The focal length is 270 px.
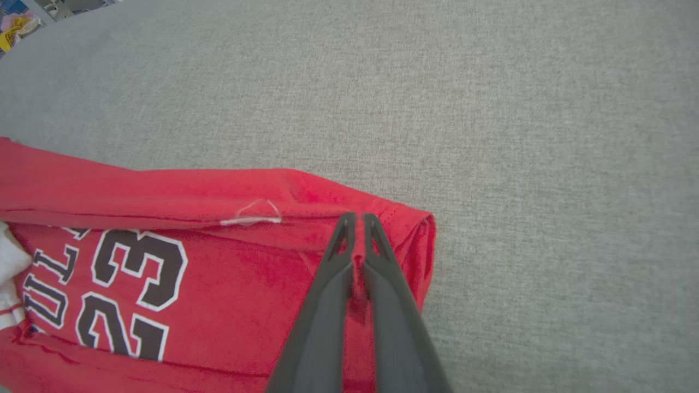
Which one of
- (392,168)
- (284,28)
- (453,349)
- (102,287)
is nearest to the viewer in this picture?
(453,349)

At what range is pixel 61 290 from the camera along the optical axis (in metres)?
0.183

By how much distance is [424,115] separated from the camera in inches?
6.20

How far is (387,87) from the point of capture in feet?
0.558

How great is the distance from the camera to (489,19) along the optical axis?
6.81 inches

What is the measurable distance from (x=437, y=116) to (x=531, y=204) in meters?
0.068

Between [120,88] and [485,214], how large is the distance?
0.319 m

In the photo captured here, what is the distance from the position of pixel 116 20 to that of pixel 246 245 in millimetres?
359

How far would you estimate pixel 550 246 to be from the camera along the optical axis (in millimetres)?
123

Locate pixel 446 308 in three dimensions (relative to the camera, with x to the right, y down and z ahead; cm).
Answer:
(4.6, 5.4, 12.5)

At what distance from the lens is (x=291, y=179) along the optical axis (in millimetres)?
150

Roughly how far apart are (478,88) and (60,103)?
0.393 metres

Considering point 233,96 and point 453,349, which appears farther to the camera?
point 233,96

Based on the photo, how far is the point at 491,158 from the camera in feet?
0.462

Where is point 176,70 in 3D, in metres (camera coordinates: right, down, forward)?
(-0.149, -0.108, 0.227)

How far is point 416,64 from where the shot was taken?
0.562 feet

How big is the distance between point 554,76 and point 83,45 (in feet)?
1.550

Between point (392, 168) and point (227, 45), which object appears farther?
point (227, 45)

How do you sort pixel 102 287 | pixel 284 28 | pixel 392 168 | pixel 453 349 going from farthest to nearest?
pixel 284 28 > pixel 102 287 > pixel 392 168 > pixel 453 349

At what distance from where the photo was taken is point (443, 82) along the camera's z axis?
0.533 feet

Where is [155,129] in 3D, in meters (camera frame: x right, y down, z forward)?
(-0.152, -0.051, 0.207)

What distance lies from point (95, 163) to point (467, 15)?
30.1cm

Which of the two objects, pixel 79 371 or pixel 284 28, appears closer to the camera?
pixel 79 371
